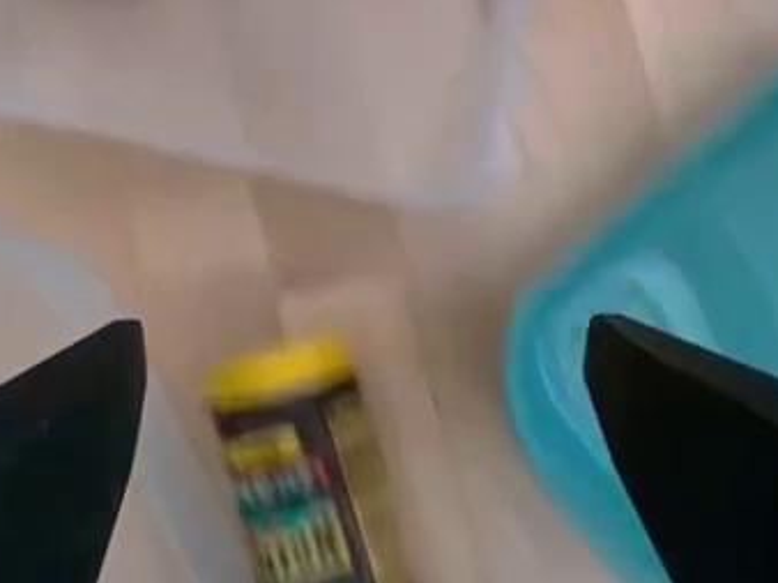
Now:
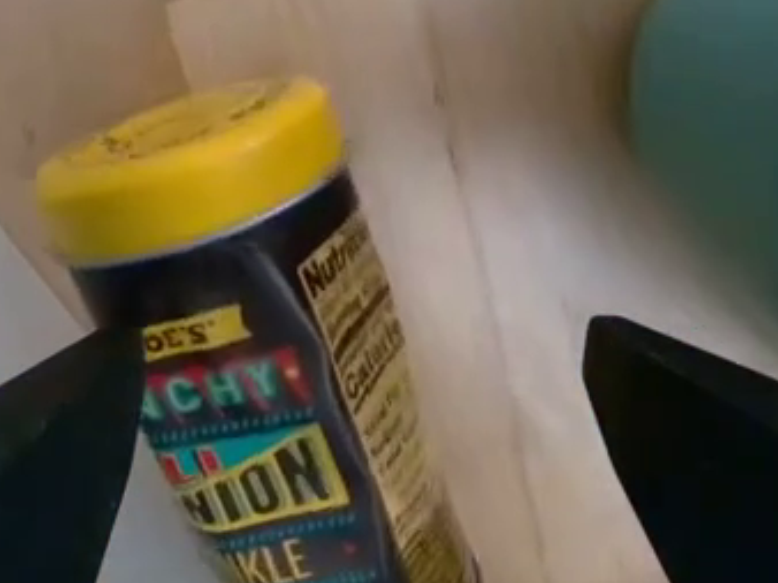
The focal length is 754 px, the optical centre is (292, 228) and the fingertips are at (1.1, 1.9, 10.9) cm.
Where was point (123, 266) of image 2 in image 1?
[241, 405]
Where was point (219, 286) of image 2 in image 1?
[285, 418]
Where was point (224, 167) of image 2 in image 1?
[293, 360]
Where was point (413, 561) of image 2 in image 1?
out of view
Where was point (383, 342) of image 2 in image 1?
[371, 473]
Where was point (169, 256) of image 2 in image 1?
[263, 400]
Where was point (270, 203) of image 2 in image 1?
[315, 384]
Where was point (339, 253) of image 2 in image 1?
[348, 411]
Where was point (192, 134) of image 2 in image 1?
[280, 347]
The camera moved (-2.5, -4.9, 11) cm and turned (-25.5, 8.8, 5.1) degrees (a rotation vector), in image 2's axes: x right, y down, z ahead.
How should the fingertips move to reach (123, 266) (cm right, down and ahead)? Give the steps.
Same point in image 1: (241, 405)
Lens distortion: small
Without the rotation = (241, 405) rotated by (25.5, -8.8, -5.1) degrees = (122, 73)
Shift in y = 73 − 266 = -193 px
Pixels from centre = 73 − 228 = -155 px
Depth = (focal length × move down − pixels from centre × move ahead) ÷ shift = (754 × (-4.9) − (-155) × 11) ÷ (-193) = (-3694.6 − (-1705)) ÷ (-193) = -1989.6 ÷ (-193) = 10.3 cm
Right of the camera = (x − centre x) × depth ÷ focal length = (123 − 292) × 10.3 ÷ 754 = -2.3 cm
Down from the camera = (y − centre y) × depth ÷ focal length = (266 − 228) × 10.3 ÷ 754 = 0.5 cm
From the fingertips = (right, down, depth) − fingertips = (-2.3, 0.5, 10.3) − (1.1, 1.9, 10.9) = (-3.4, -1.4, -0.6) cm
Would the fingertips close on that exact spot? maybe
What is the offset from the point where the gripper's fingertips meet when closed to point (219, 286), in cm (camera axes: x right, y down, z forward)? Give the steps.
Same point in image 1: (285, 418)
Lens distortion: small
Without the rotation = (285, 418) rotated by (25.5, -8.8, -5.1) degrees = (169, 82)
Shift in y = 82 − 286 = -204 px
Pixels from centre = 82 − 228 = -146 px
Depth = (focal length × move down − pixels from centre × move ahead) ÷ shift = (754 × (-4.9) − (-146) × 11) ÷ (-204) = (-3694.6 − (-1606)) ÷ (-204) = -2088.6 ÷ (-204) = 10.2 cm
Right of the camera = (x − centre x) × depth ÷ focal length = (219 − 292) × 10.2 ÷ 754 = -1.0 cm
Down from the camera = (y − centre y) × depth ÷ focal length = (286 − 228) × 10.2 ÷ 754 = 0.8 cm
From the fingertips = (right, down, depth) − fingertips = (-1.0, 0.8, 10.2) − (1.1, 1.9, 10.9) = (-2.1, -1.1, -0.7) cm
Would the fingertips close on that exact spot? maybe
